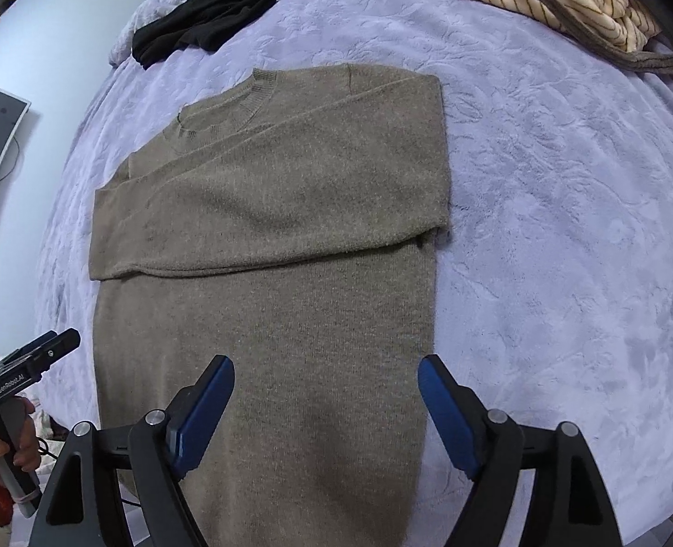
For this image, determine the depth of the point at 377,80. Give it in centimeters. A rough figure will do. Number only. 22
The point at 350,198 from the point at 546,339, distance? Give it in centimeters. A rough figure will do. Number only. 17
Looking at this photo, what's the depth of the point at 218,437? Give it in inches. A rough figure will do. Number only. 8
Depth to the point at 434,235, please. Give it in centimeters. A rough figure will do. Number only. 18
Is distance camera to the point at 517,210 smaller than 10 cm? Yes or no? No.
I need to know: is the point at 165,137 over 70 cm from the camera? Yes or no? No.
